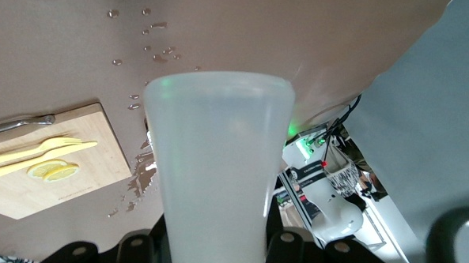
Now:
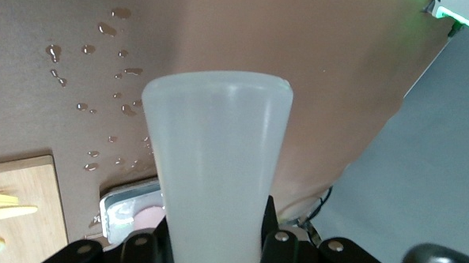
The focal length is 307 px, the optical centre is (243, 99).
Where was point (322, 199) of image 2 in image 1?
[350, 106]
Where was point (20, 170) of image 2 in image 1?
[77, 119]
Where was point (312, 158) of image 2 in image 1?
[341, 74]
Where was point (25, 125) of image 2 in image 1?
[72, 83]
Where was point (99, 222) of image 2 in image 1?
[148, 144]
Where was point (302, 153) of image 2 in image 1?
[331, 71]
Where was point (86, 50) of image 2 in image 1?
[111, 15]
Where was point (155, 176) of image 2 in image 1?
hidden
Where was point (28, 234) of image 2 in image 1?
[94, 159]
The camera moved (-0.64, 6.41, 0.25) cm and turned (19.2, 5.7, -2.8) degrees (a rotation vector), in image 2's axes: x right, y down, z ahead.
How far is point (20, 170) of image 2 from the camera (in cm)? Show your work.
Match in image 1: (77, 119)
Lens distortion: small
Without the rotation = (77, 119) rotated by (-19.2, -5.7, 2.8) degrees = (15, 223)
Shift in y = 223 − 170 = 53 px
Pixels from centre = 223 − 99 = 124 px
Depth = (focal length × move down − pixels from centre × move ahead) / shift = (307 × 6.41 − 124 × 0.25) / 53 = (1967.87 − 31) / 53 = 1936.87 / 53 = 36.5 cm
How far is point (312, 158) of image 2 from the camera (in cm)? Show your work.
Match in image 1: (341, 74)
Lens distortion: small
Without the rotation = (341, 74) rotated by (-19.2, -5.7, 2.8) degrees = (309, 182)
Shift in y = 182 − 158 = 24 px
Pixels from centre = 182 − 99 = 83 px
Depth = (focal length × move down − pixels from centre × move ahead) / shift = (307 × 6.41 − 83 × 0.25) / 24 = (1967.87 − 20.75) / 24 = 1947.12 / 24 = 81.1 cm
